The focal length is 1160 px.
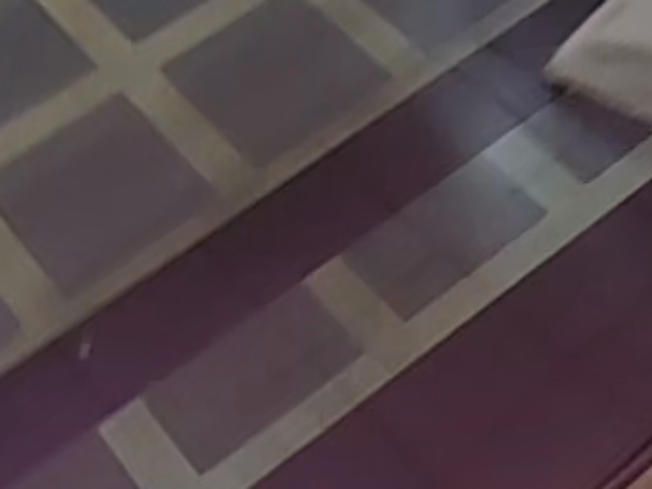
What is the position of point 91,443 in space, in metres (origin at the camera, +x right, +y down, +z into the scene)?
(-0.128, 0.109, 0.641)

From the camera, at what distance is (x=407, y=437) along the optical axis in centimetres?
36.8

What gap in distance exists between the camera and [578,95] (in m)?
0.431

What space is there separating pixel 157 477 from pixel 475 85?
0.320 metres

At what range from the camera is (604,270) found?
0.396 metres

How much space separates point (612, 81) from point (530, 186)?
285 millimetres

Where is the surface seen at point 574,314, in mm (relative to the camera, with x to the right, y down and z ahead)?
(84, 24, 391)

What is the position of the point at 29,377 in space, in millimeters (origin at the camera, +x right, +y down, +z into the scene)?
(-148, 66, 584)

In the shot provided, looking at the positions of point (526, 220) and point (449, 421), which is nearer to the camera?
point (449, 421)

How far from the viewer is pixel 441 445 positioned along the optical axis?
1.202ft

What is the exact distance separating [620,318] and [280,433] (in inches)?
13.17

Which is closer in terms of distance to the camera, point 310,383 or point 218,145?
point 310,383

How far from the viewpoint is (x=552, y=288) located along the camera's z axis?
1.297 ft

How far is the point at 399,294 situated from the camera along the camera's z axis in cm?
70.0

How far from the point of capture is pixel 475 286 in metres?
0.716

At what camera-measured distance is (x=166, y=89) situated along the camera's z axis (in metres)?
0.834

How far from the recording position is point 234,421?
0.673 m

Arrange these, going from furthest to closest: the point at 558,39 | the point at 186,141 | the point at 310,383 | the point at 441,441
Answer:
the point at 186,141
the point at 310,383
the point at 558,39
the point at 441,441

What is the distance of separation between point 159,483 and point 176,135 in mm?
300

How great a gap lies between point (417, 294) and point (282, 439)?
118mm

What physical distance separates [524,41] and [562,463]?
0.576 feet

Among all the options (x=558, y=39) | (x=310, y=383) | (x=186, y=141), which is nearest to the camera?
(x=558, y=39)
